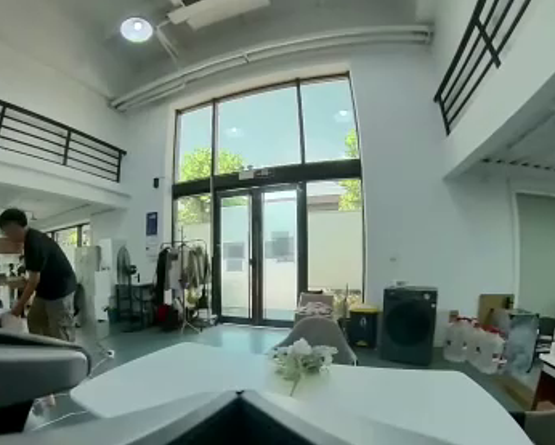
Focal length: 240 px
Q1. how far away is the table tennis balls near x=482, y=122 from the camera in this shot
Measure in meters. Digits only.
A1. not in view

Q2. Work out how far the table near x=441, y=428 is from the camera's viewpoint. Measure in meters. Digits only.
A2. 0.38

